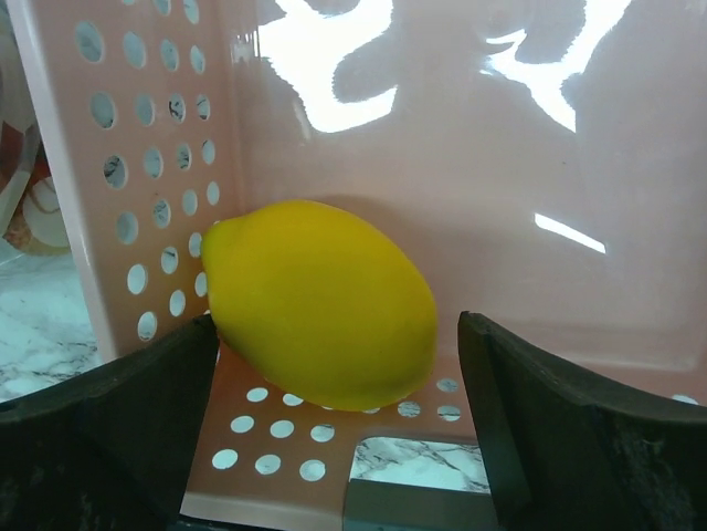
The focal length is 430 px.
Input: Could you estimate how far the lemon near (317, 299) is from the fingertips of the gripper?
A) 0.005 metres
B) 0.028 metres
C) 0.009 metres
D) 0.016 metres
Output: B
